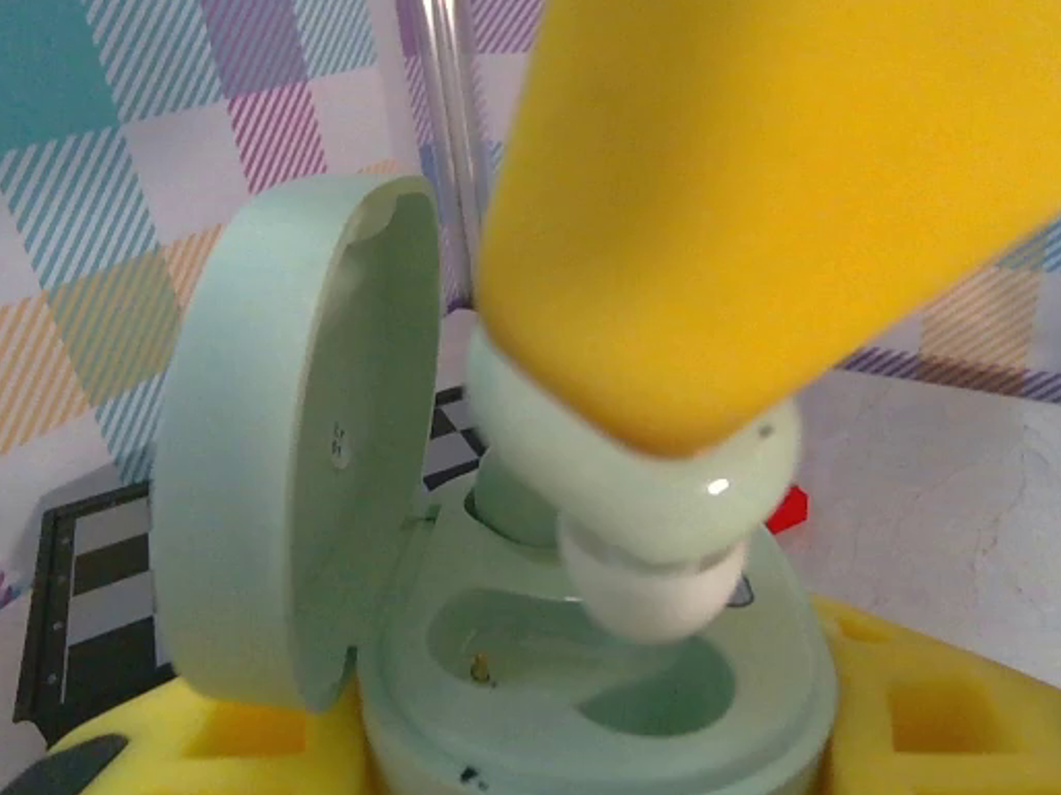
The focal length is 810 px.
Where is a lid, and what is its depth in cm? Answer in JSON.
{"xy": [275, 302], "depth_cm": 4.8}
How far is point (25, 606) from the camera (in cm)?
49.8
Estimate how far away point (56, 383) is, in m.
0.532
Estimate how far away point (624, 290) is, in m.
0.039
